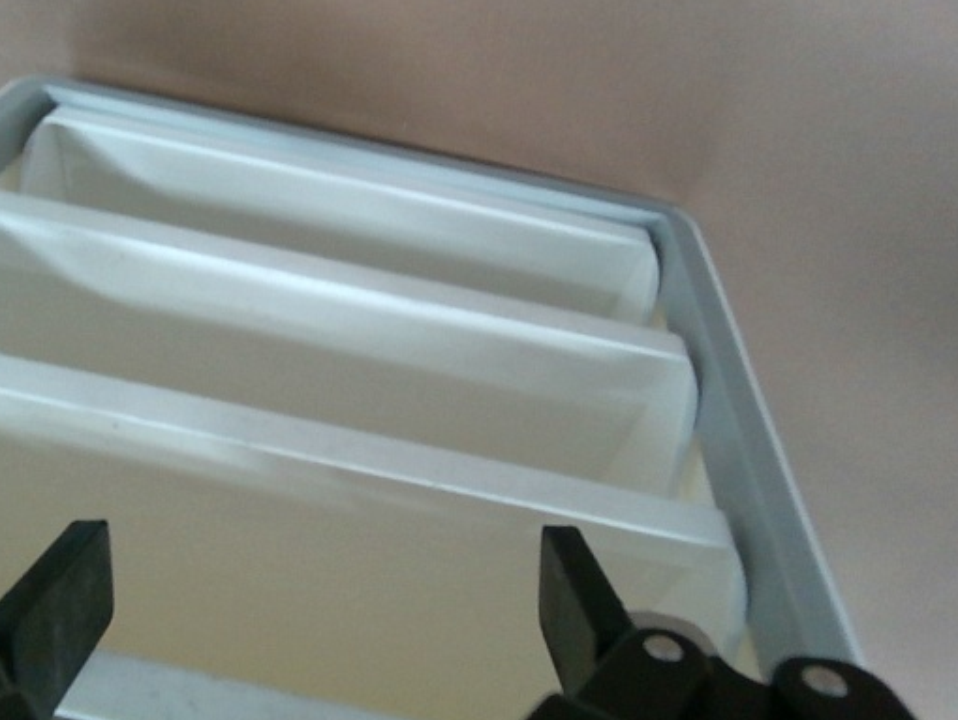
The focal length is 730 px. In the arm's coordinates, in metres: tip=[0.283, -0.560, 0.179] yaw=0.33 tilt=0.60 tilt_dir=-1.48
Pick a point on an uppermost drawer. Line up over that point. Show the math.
Uppermost drawer: at (216, 687)
Spot straight below the gripper: (351, 453)
Offset right in the image ~ -0.020 m
Offset up in the image ~ -0.011 m
Image right, in the arm's axes = (cos(yaw), sin(yaw)) = (cos(0.33), sin(0.33)) = (0.946, 0.324)
Image up, in the arm's axes = (-sin(yaw), cos(yaw)) = (-0.324, 0.946)
Move = offset right * image right + offset up * image up = -0.020 * (0.946, 0.324) + (-0.011) * (-0.324, 0.946) = (-0.015, -0.017) m
Target = tip + move = (0.283, -0.560) + (-0.015, -0.017) = (0.268, -0.577) m
Length of the move = sqrt((-0.015)**2 + (-0.017)**2) = 0.023 m
Lined up before moving (within 0.02 m)? 0.023 >= 0.02, so no
